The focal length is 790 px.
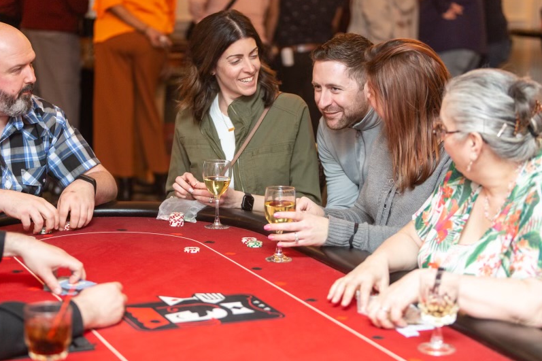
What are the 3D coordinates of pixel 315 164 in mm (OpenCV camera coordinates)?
(200, -70, 3533)

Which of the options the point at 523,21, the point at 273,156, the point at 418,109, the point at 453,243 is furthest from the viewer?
the point at 523,21

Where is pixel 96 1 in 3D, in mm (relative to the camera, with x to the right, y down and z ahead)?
(-1260, -1290, 5742)

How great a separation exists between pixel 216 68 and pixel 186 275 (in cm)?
152

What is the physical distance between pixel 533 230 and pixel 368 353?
51cm

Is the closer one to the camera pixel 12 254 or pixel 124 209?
pixel 12 254

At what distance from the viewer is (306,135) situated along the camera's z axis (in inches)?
138

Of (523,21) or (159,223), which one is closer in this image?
(159,223)

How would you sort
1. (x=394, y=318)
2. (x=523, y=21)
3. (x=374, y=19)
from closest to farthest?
(x=394, y=318)
(x=374, y=19)
(x=523, y=21)

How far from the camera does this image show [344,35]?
3.26 m

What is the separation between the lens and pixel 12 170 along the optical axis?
305cm

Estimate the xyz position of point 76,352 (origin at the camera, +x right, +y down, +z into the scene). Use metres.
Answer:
(-0.40, 0.35, 1.63)

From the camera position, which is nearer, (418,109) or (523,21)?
(418,109)

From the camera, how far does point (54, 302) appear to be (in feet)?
4.98

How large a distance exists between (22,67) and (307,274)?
58.4 inches

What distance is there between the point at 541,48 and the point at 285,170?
18.9 ft

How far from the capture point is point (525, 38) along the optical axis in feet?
27.6

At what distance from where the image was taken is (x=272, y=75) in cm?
357

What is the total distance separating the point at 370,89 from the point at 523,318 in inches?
44.0

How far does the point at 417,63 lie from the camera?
2574mm

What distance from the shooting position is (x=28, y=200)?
8.62 ft

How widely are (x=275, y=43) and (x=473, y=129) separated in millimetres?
4077

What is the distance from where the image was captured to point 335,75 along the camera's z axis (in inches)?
123
